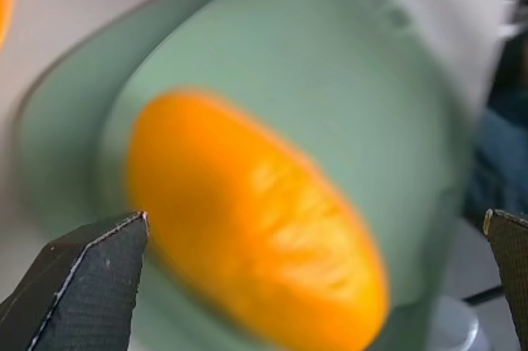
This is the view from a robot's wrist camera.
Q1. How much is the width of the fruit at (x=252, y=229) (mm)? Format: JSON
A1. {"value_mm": 57}

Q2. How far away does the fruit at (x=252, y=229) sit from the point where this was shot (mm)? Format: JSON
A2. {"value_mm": 146}

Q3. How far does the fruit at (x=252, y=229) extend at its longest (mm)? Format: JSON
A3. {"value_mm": 98}

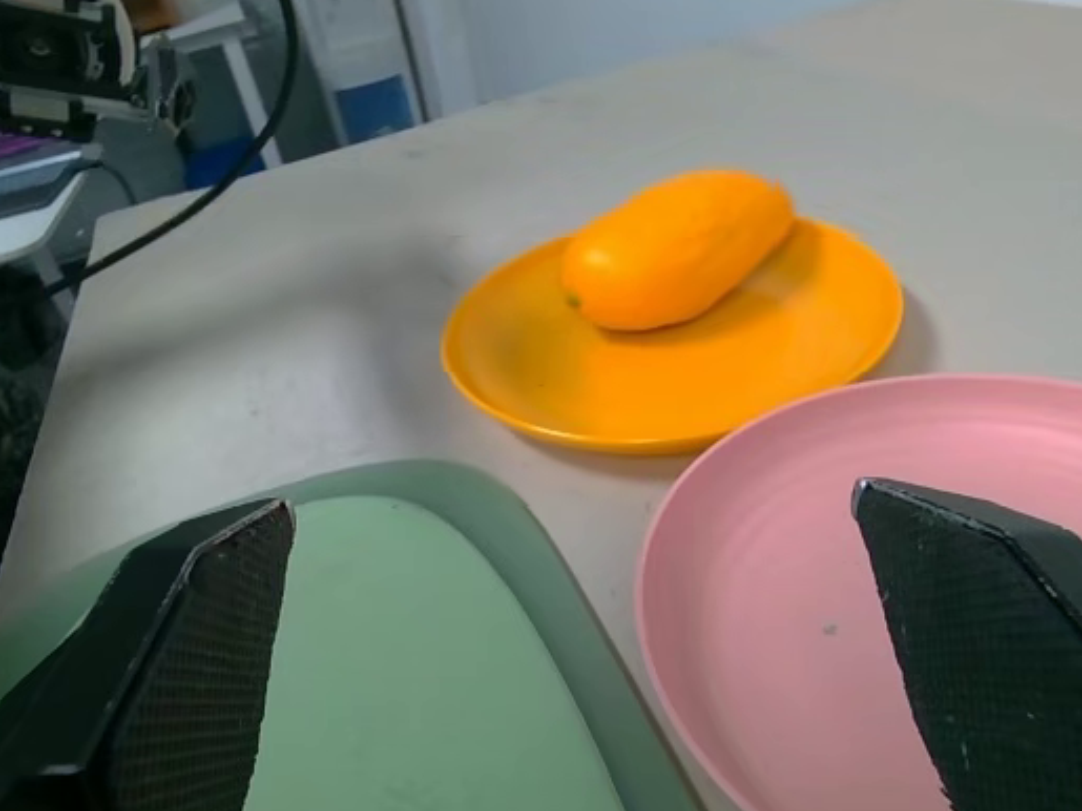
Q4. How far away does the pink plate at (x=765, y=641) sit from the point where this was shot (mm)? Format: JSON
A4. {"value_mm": 231}

